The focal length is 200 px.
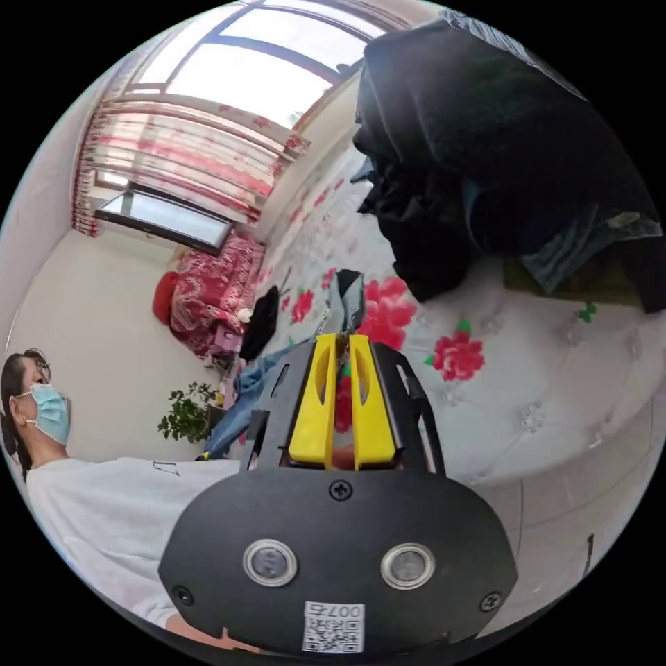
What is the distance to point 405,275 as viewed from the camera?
37.2 centimetres

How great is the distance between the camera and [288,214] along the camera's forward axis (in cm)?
174.5

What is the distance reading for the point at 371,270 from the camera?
533 millimetres

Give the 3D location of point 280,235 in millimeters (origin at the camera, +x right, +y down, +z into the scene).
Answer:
(-484, -990, 1676)

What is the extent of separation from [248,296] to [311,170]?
4.919ft

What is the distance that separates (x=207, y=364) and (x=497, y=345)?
2.07 m

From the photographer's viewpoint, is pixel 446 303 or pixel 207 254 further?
pixel 207 254

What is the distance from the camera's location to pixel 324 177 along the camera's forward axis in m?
1.29

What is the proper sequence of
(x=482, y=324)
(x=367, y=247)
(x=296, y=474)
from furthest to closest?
1. (x=367, y=247)
2. (x=482, y=324)
3. (x=296, y=474)

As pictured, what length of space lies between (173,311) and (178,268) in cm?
47.6

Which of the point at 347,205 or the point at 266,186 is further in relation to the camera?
the point at 266,186

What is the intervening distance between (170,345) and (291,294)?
5.241ft

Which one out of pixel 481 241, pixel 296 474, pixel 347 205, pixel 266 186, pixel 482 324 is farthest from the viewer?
pixel 266 186

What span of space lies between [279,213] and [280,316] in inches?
64.02

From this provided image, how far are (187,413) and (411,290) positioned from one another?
1.44 m

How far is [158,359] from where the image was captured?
1468 mm

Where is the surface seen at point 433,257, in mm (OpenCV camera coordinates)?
(171, -136, 282)

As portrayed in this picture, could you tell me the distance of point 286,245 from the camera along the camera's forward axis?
4.554 feet

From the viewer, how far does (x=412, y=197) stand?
260 mm

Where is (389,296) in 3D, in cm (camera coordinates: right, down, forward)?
(14.0, -10.3, 45.1)

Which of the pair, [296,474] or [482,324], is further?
[482,324]

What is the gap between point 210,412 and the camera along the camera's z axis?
3.582 feet

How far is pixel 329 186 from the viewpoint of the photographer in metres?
1.13
